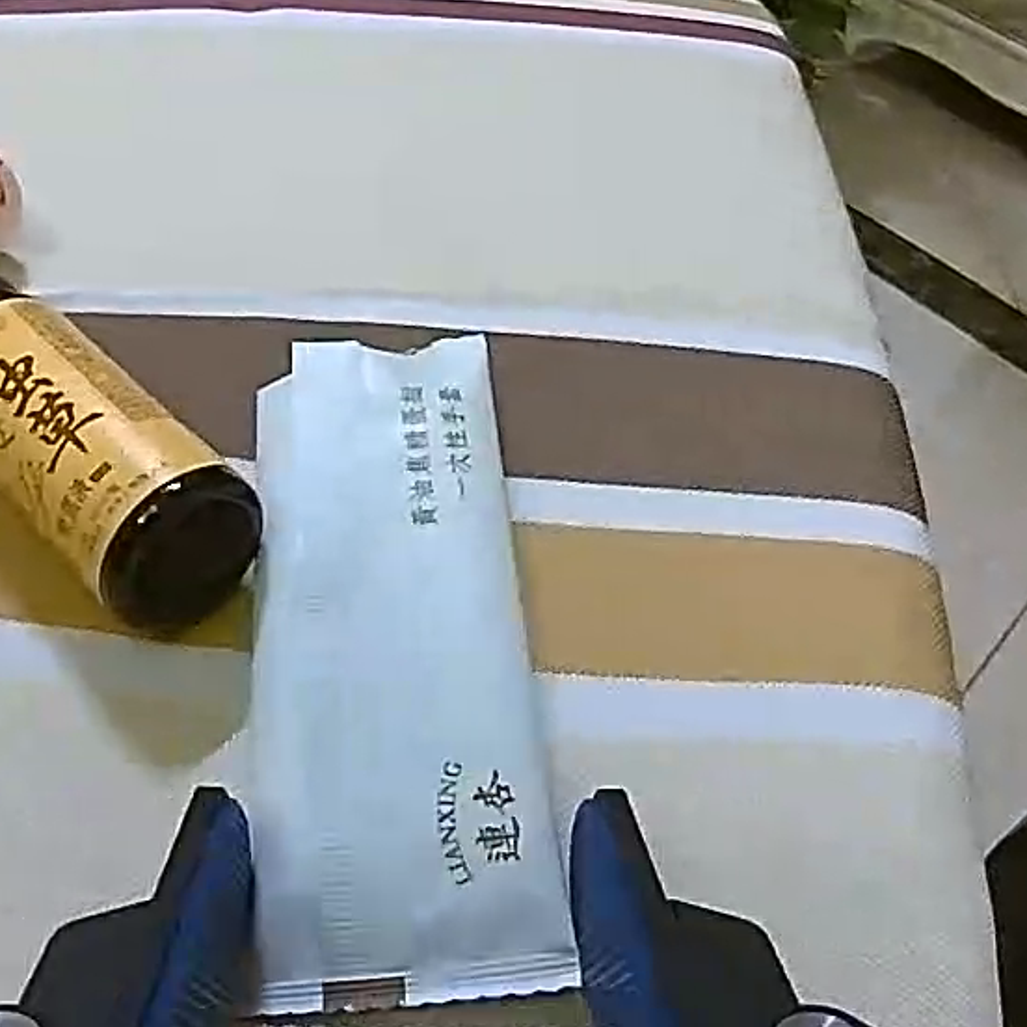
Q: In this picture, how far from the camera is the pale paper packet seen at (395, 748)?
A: In camera coordinates, the pale paper packet seen at (395, 748) has a depth of 12.8 cm.
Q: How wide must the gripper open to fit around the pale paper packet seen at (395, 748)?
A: To grasp the pale paper packet seen at (395, 748), the gripper must open about 3.3 cm.
